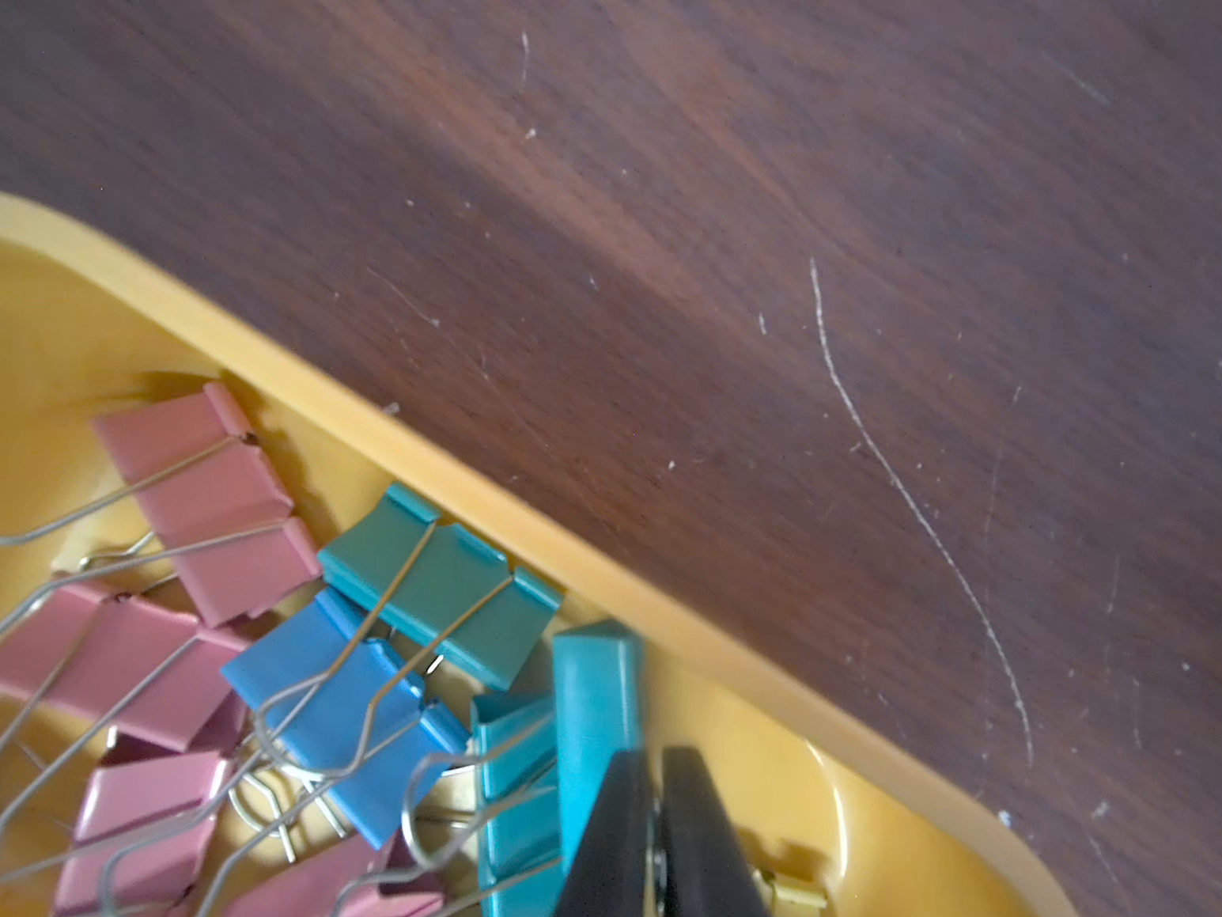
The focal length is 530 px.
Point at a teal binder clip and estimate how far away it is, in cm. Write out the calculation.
Position in the image: (457, 575)
Edges: (354, 527), (533, 649)
Size in the image = √((533 - 354)² + (649 - 527)²) = 217 px
Physical size ≈ 5.2 cm
Depth = focal length × physical size / size in the image = 530 × 5.2 / 217 = 12.7 cm
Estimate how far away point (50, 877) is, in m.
0.127
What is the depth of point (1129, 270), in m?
0.154
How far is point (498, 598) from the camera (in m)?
0.135
